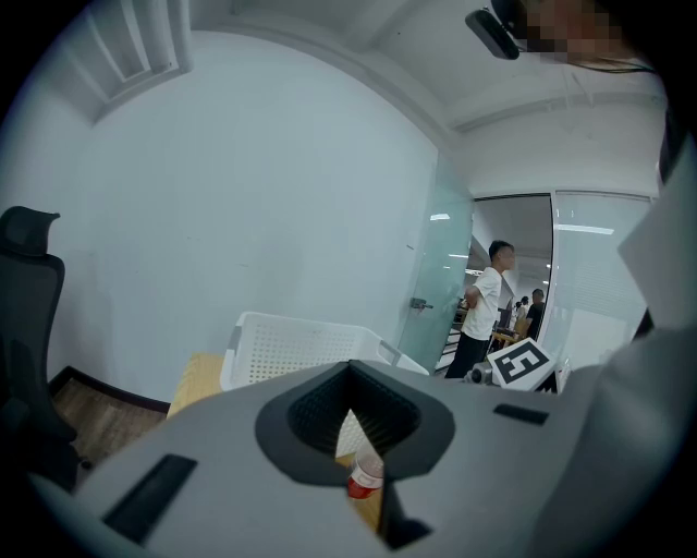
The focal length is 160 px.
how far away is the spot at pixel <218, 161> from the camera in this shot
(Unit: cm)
56.7 centimetres
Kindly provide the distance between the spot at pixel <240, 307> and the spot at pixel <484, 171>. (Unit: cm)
290.3 centimetres
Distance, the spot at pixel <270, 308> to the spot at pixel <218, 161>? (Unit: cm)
79.1 centimetres
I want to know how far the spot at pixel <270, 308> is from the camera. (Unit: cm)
80.6 centimetres
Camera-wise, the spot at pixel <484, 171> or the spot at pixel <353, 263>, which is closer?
The spot at pixel <353, 263>
